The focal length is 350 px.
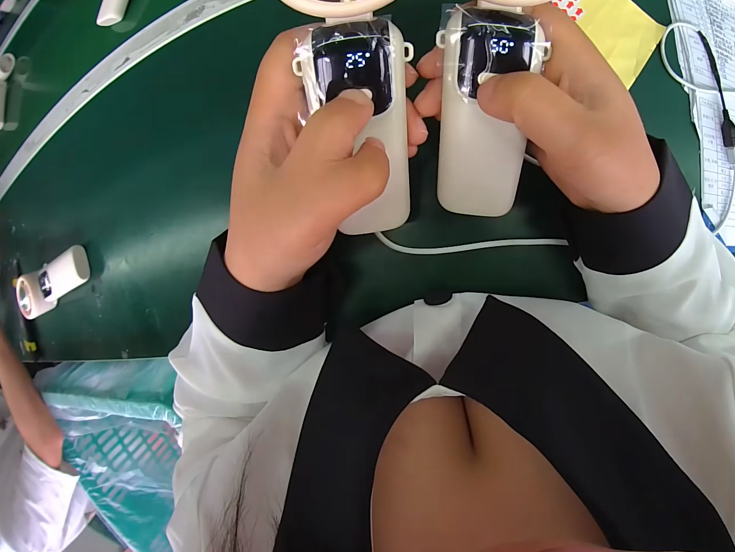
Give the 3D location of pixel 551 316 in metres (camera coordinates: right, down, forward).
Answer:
(0.111, 0.025, 0.190)

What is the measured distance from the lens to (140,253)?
0.953ft

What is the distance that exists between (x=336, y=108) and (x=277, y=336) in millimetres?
130

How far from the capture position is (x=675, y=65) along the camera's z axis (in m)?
0.164

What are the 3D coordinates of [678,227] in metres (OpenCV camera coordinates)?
(0.165, -0.027, 0.130)

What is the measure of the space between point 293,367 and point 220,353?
0.051m

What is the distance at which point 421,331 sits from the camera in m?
0.205

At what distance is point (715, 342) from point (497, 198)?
0.629 feet

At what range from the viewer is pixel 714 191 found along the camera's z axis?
0.179 m

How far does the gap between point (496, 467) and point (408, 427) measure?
0.054 meters

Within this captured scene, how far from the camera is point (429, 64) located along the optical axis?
140mm

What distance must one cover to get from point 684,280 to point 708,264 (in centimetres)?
3.3

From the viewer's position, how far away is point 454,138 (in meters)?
0.153

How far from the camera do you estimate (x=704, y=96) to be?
6.36 inches

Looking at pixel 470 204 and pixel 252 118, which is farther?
pixel 470 204

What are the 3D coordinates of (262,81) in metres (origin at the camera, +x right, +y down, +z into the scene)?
(-0.048, -0.080, 0.126)

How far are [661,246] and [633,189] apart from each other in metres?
0.048

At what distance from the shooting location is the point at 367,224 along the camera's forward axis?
0.180m

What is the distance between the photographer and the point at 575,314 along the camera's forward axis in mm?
189
